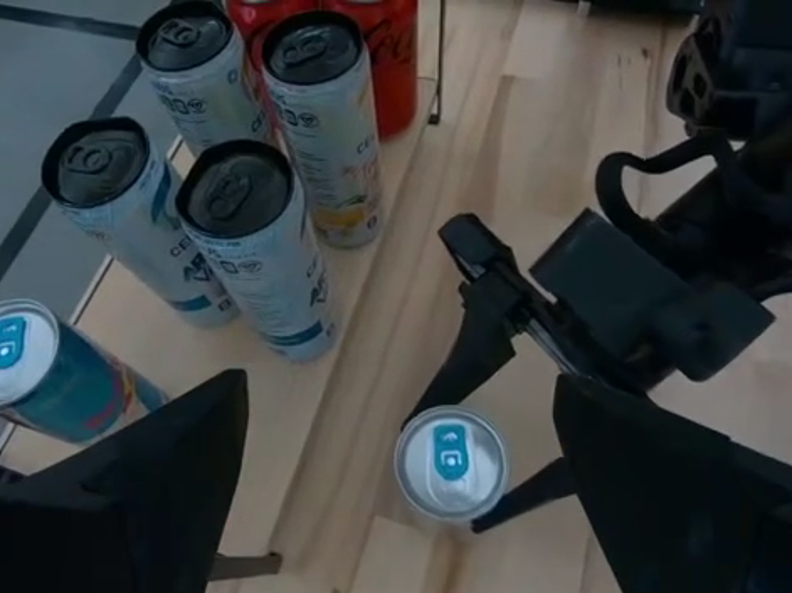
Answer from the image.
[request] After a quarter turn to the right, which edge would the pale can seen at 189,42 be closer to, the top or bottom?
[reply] top
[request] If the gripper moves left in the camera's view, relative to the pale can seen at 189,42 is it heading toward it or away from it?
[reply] toward it
